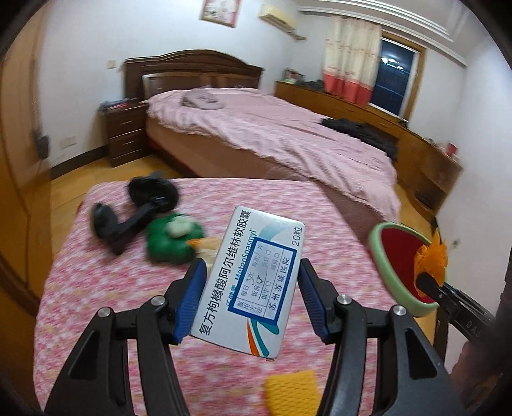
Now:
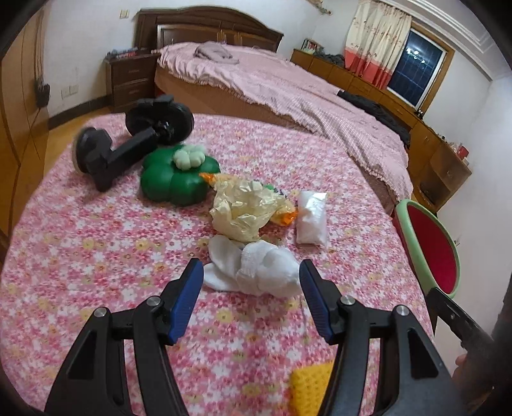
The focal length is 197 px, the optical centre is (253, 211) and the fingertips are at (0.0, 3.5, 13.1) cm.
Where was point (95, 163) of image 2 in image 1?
[110, 235]
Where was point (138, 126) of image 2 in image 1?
[137, 200]
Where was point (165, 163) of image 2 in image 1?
[162, 233]
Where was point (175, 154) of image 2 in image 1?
[168, 225]
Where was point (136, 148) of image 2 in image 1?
[139, 221]
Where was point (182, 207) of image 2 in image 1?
[180, 264]
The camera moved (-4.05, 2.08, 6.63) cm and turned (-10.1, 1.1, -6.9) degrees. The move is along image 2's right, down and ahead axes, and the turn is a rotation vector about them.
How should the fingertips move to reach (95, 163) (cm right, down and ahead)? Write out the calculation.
In image 1: (110, 235)
Lens distortion: too large to triangulate
Depth ≈ 14.8 cm
Right of the camera ≈ -16.1 cm
Down from the camera ≈ -4.9 cm
From the fingertips = (right, down, depth) - fingertips = (-16.1, -4.9, 14.8) - (0.0, 3.5, 13.1) = (-16.1, -8.4, 1.7) cm
Between the fingers? no
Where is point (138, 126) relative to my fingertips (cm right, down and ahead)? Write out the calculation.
In image 1: (137, 200)
Lens distortion: too large to triangulate
Depth ≈ 22.7 cm
Right of the camera ≈ -16.6 cm
Down from the camera ≈ -12.2 cm
From the fingertips = (right, down, depth) - fingertips = (-16.6, -12.2, 22.7) - (0.0, 3.5, 13.1) = (-16.6, -15.7, 9.6) cm
Between the fingers? no
